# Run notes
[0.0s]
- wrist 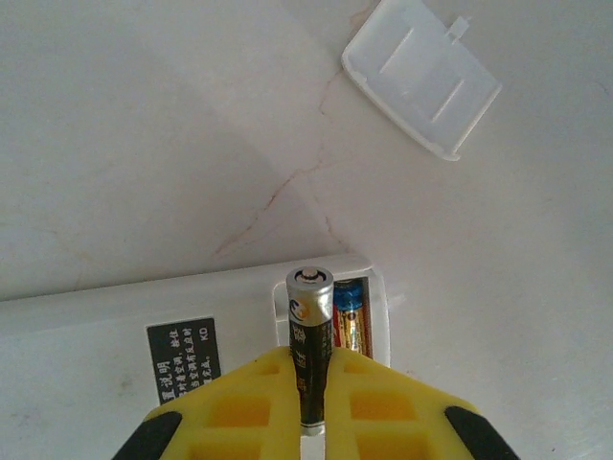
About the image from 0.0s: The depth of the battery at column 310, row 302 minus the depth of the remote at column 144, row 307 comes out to -0.022 meters.
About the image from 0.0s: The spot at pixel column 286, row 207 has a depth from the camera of 0.118 meters.
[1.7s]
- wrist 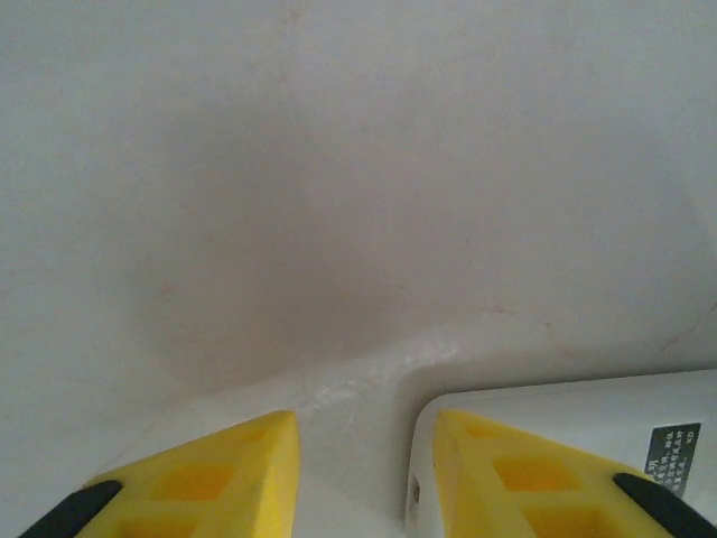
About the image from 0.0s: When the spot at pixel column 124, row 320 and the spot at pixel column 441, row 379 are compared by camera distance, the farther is the spot at pixel column 441, row 379.
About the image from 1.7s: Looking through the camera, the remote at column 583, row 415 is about 0.120 meters away.
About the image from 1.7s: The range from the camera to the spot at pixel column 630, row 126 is 0.117 meters.
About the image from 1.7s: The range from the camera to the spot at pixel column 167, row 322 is 0.098 meters.
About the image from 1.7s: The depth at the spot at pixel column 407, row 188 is 0.105 meters.
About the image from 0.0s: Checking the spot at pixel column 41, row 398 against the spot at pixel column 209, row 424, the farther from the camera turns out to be the spot at pixel column 41, row 398.
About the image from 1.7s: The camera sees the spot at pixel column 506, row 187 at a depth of 0.112 meters.
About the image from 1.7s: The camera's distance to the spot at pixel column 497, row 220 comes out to 0.113 meters.
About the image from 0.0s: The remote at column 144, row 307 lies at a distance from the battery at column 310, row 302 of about 0.050 meters.
